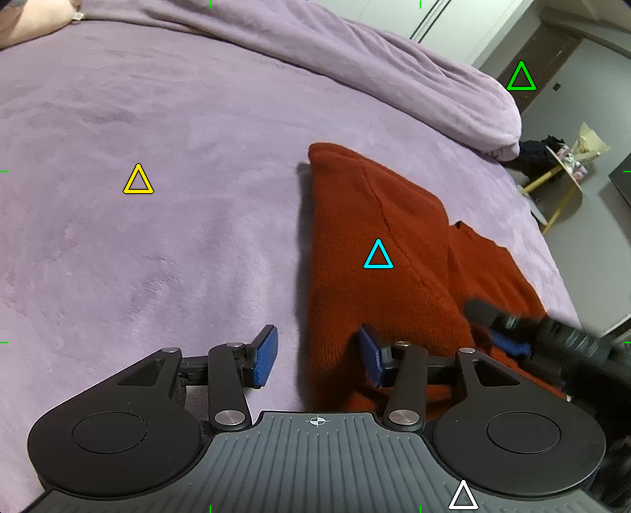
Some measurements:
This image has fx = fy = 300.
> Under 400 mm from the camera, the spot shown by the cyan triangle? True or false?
true
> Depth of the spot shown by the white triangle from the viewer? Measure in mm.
around 36 mm
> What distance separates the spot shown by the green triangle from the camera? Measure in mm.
around 2336 mm
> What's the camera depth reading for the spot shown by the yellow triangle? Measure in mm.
around 208 mm
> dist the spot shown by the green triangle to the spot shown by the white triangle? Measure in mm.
around 4016 mm
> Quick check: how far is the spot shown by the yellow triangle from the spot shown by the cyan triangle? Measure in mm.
around 201 mm
